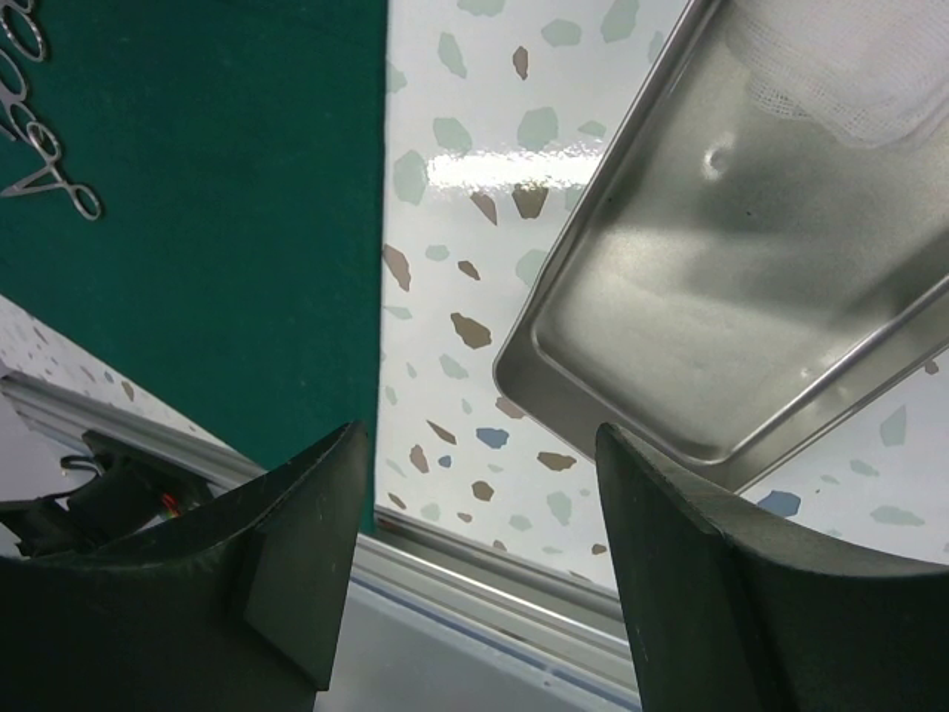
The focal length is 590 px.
Query: Does the direction the gripper faces take it within 4 cm of the tray seen at (743, 281)? (Y/N)
Result: N.
Query: Tell me the sideways distance I'd have to cover to line up with the scissors seen at (86, 203). I need it in cm. Use a full sentence.
Result: The lateral shift required before the jaws line up with the scissors seen at (86, 203) is 23.8 cm left.
Query: Suppose you drive the end effector forward by 40 cm. Would you still come up short of the scissors seen at (86, 203)? (Y/N)
Result: N.
